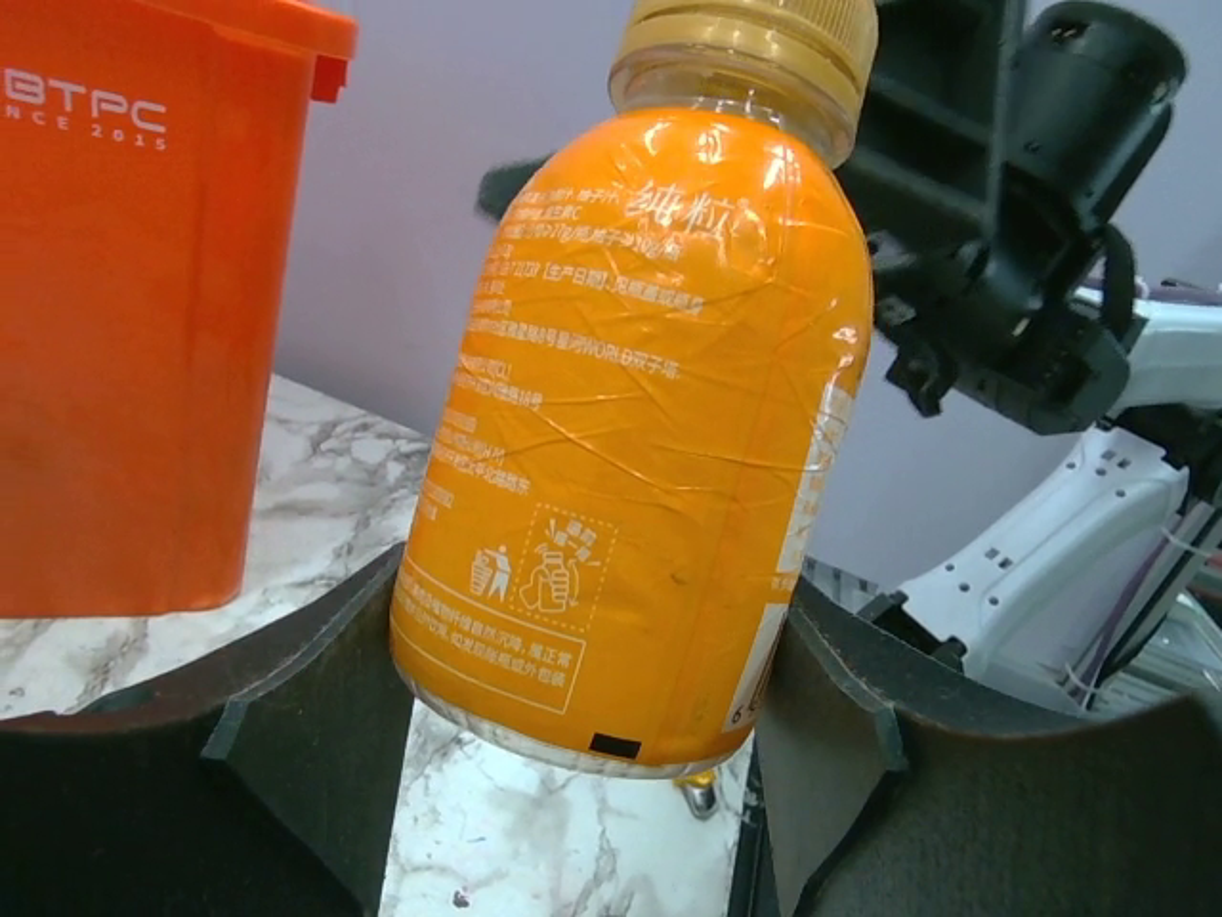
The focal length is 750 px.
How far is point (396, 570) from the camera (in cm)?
12.7
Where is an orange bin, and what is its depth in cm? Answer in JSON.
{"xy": [155, 113], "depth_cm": 34.6}
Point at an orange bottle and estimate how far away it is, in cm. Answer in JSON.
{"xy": [669, 339], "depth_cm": 9.4}
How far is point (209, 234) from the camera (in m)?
0.383
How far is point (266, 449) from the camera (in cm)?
70.8
